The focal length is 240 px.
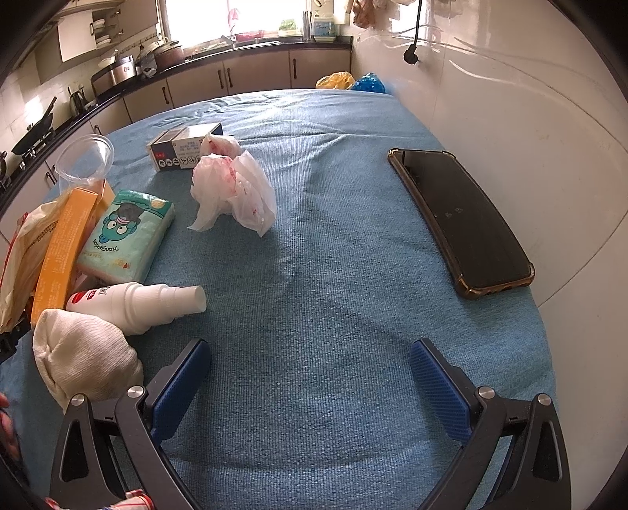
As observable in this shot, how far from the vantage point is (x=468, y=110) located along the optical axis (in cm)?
28.9

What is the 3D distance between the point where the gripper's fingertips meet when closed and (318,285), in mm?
29

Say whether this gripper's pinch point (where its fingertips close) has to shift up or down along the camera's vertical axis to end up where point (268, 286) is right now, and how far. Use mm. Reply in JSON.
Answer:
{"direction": "up", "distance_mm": 28}

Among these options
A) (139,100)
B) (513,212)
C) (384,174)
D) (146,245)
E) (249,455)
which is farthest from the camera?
(139,100)

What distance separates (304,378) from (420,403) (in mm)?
59

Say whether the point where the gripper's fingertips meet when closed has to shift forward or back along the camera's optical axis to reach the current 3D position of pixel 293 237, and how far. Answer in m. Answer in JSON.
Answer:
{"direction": "forward", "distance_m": 0.023}

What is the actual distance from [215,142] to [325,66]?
4.274 feet

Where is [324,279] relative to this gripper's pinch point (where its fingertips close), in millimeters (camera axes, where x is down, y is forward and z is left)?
(-32, 6, -7)

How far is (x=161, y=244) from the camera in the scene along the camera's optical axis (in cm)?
15.3

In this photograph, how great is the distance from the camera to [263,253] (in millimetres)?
146

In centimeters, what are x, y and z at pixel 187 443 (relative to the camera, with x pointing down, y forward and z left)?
(8.3, 8.4, 5.9)

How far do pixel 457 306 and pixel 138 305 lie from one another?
7.02 inches

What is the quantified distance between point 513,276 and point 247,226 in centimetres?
18.5

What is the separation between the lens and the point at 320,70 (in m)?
0.98

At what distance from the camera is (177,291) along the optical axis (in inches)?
4.39

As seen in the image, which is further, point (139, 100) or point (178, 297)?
point (139, 100)

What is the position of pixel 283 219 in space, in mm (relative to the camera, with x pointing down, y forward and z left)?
(-35, 162, 18)

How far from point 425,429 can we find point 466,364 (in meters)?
0.04

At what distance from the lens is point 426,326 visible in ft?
0.39

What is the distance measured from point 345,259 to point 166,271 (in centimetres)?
11.6

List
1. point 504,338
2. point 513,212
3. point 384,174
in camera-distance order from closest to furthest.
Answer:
point 504,338 < point 384,174 < point 513,212

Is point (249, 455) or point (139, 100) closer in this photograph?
point (249, 455)

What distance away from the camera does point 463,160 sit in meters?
0.35

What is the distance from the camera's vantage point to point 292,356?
0.366ft

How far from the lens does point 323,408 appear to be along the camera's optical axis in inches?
3.82

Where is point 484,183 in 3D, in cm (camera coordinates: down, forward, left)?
(-14.7, 30.6, -29.3)
